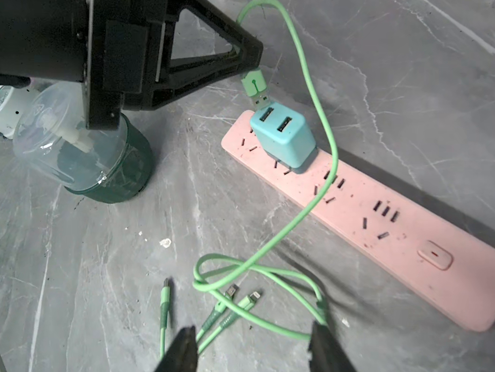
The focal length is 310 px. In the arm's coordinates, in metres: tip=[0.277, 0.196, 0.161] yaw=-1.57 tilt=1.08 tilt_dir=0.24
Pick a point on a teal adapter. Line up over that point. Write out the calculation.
Teal adapter: pixel (280, 127)
Going straight down, the gripper lands at: (333, 365)
Error right in the image ≈ -0.004 m
Error up in the image ≈ 0.130 m
Image right, in the arm's axes = (cos(yaw), sin(yaw)) = (cos(-1.57), sin(-1.57)) = (0.001, -1.000)
Image up, in the arm's axes = (-sin(yaw), cos(yaw)) = (1.000, 0.001)
Move = error right × image right + error up × image up = -0.004 × (0.001, -1.000) + 0.130 × (1.000, 0.001) = (0.130, 0.004) m
Target = tip + move = (0.277, 0.196) + (0.130, 0.004) = (0.407, 0.200) m
Length of the move = √(0.130² + 0.004²) = 0.130 m
Lined up already (within 0.02 m)? 0.130 ≥ 0.02, so no
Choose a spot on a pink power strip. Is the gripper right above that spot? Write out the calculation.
Pink power strip: pixel (464, 277)
Going straight down, the gripper lands at: (333, 365)
Error right in the image ≈ 0.083 m
Error up in the image ≈ 0.038 m
Image right, in the arm's axes = (cos(yaw), sin(yaw)) = (cos(-1.57), sin(-1.57)) = (0.001, -1.000)
Image up, in the arm's axes = (-sin(yaw), cos(yaw)) = (1.000, 0.001)
Move = error right × image right + error up × image up = 0.083 × (0.001, -1.000) + 0.038 × (1.000, 0.001) = (0.038, -0.083) m
Target = tip + move = (0.277, 0.196) + (0.038, -0.083) = (0.315, 0.113) m
Length of the move = √(0.038² + (-0.083)²) = 0.091 m
Lined up (within 0.02 m)? 0.091 ≥ 0.02, so no
